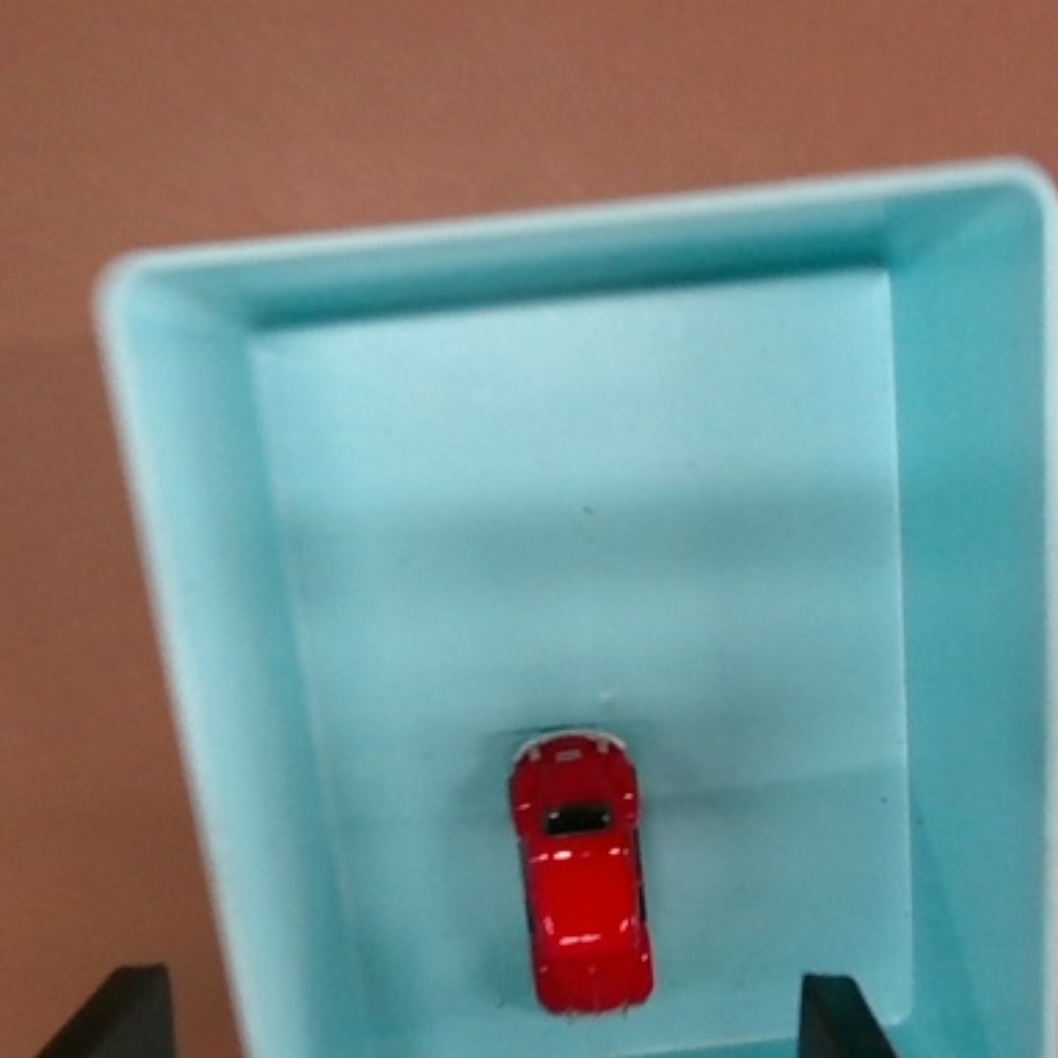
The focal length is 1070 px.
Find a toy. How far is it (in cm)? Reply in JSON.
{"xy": [574, 786], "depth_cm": 36.7}
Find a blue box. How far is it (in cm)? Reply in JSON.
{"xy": [684, 472], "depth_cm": 37.3}
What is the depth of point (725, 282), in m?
0.359
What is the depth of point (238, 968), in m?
0.304
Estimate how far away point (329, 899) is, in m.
0.390
